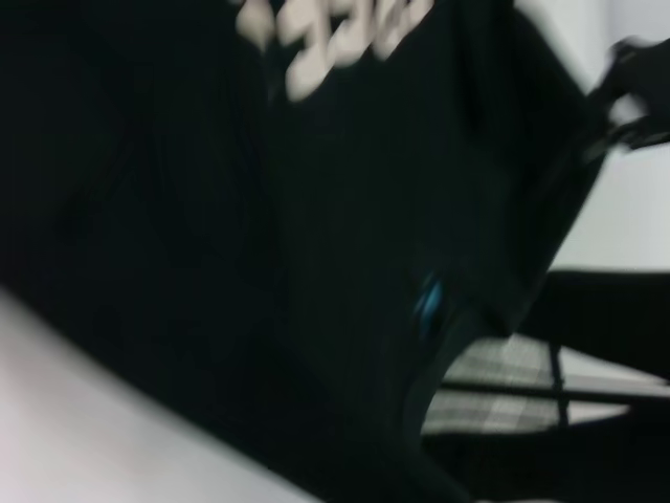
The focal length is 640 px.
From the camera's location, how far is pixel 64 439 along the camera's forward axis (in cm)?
17.2

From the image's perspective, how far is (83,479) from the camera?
0.575ft

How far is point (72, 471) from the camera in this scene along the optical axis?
173 millimetres

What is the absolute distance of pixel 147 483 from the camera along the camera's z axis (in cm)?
19.2

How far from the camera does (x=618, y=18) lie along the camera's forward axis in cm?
75.7

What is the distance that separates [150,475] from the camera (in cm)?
19.4

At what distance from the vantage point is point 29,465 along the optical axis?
163 millimetres

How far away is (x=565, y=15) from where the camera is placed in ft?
2.070

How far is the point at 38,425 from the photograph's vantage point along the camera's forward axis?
0.166m
